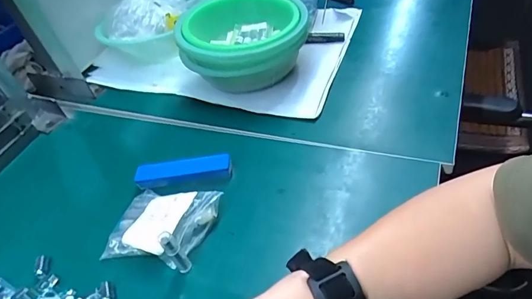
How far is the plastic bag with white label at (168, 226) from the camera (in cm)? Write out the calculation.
Endpoints: (99, 259), (222, 192)
Real size ≈ 14.8 cm
Size in pixels = √((222 - 99)² + (259 - 192)²) = 140 px
Focal length ≈ 400 px
Distance = focal length × real size / size in pixels = 400 × 14.8 / 140 = 42.3 cm
